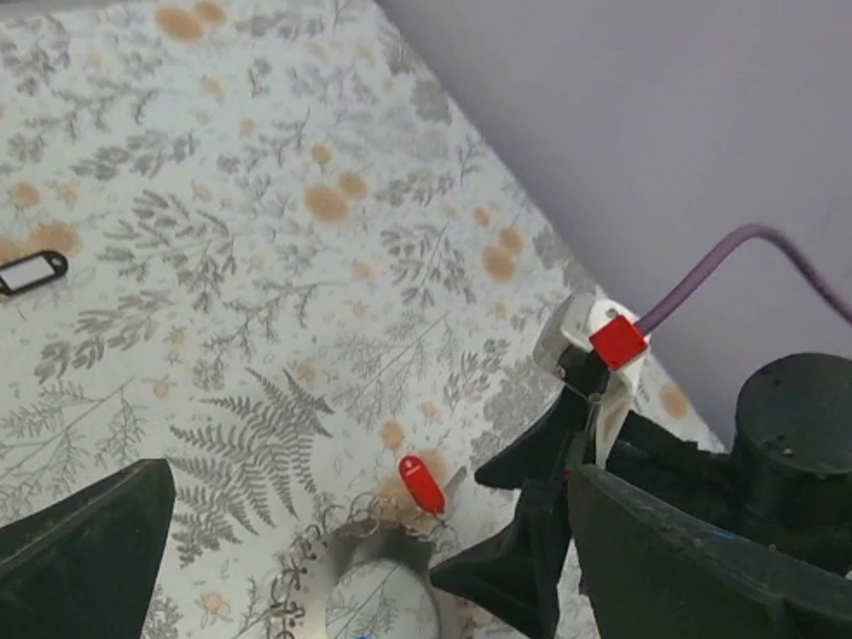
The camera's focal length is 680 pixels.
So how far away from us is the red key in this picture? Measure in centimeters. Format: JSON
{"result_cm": 50.9}

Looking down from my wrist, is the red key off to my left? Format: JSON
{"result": false}

